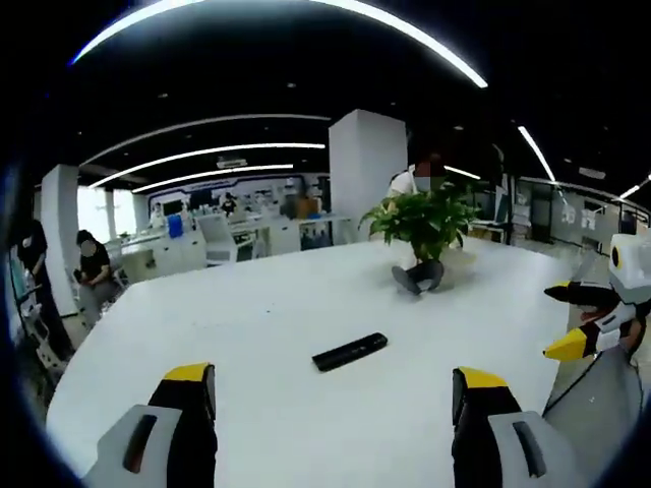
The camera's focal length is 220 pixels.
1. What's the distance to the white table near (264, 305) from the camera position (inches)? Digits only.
22.8
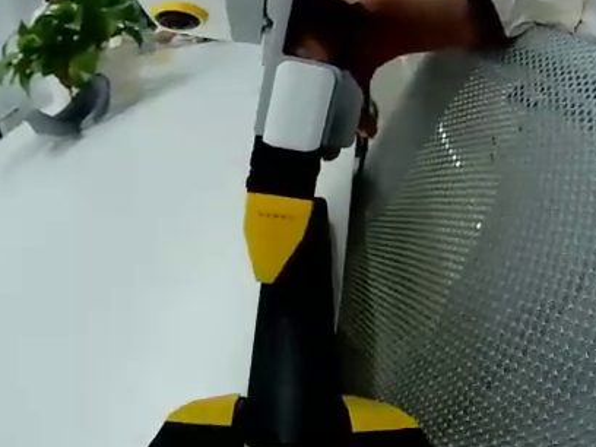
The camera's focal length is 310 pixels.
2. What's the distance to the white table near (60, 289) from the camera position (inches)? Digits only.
6.8
